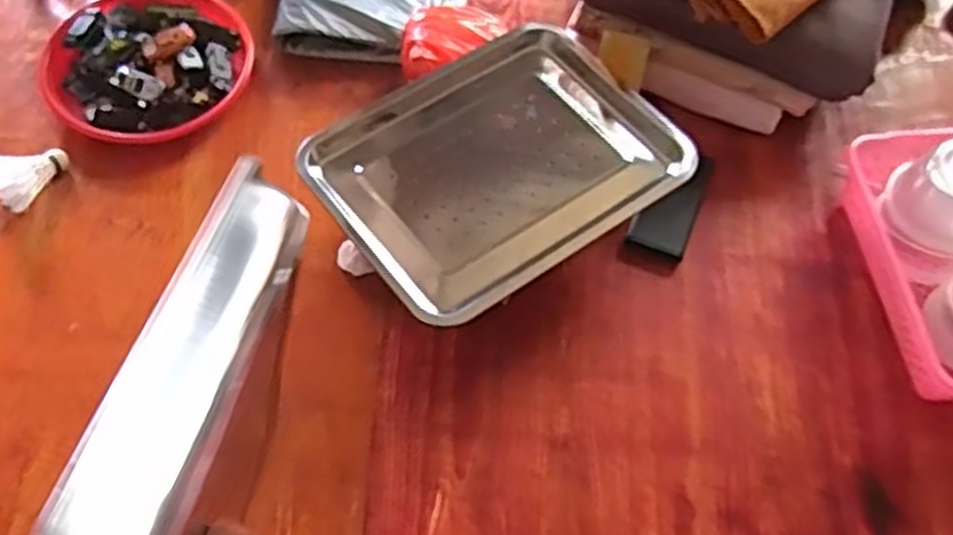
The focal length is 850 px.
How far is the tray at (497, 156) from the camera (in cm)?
87.5
